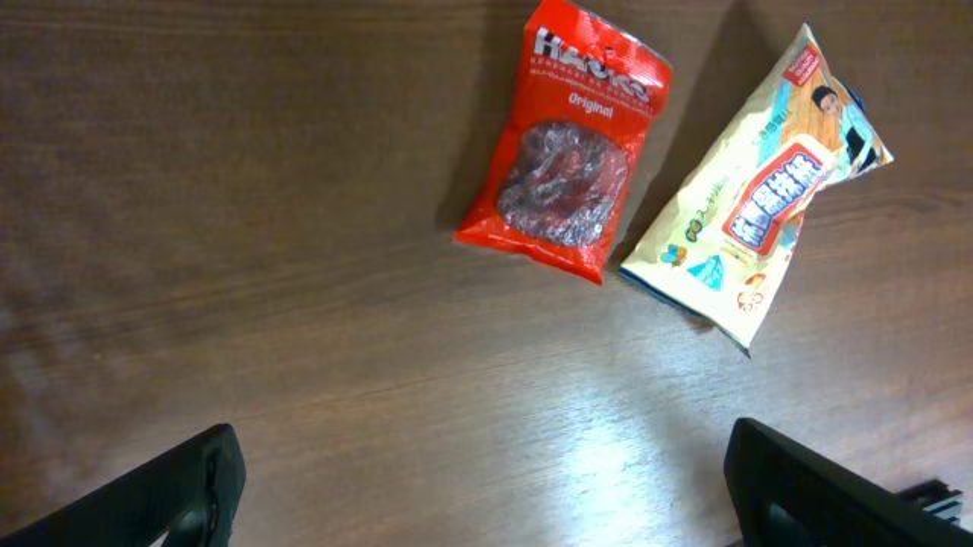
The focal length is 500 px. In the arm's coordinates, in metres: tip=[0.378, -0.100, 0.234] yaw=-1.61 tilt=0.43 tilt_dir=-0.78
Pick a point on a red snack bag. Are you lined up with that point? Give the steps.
Red snack bag: pixel (593, 81)
Going straight down, the gripper lands at: (375, 274)
Error right in the picture ≈ 0.134 m
Error up in the picture ≈ 0.124 m
Picture right, in the arm's axes = (cos(yaw), sin(yaw)) = (cos(-1.61), sin(-1.61)) = (-0.039, -0.999)
Picture up, in the arm's axes = (-sin(yaw), cos(yaw)) = (0.999, -0.039)
Move = error right · picture right + error up · picture up = 0.134 · (-0.039, -0.999) + 0.124 · (0.999, -0.039) = (0.119, -0.139) m
Goal = tip + move = (0.378, -0.100) + (0.119, -0.139) = (0.497, -0.239) m
Distance to move = √(0.119² + (-0.139)²) = 0.183 m
Lined up (within 0.02 m)? 0.183 ≥ 0.02, so no
